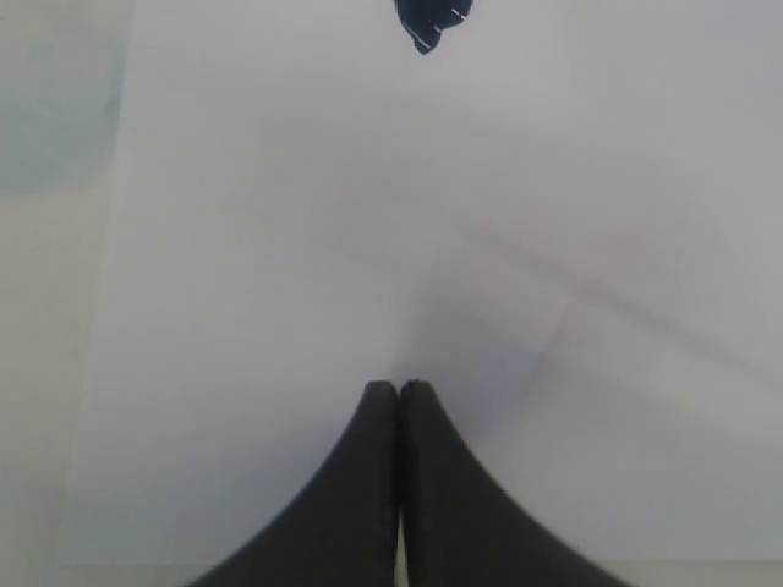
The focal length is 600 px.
In the pointing direction, the distance still to close between the jaws and the white paper located at (526, 217) is 0.040 m.
Pointing the TCP at the white paper located at (526, 217) means moving it in the image up.
To be in line with the white paper located at (526, 217), the fingertips should slide 0.032 m to the right.
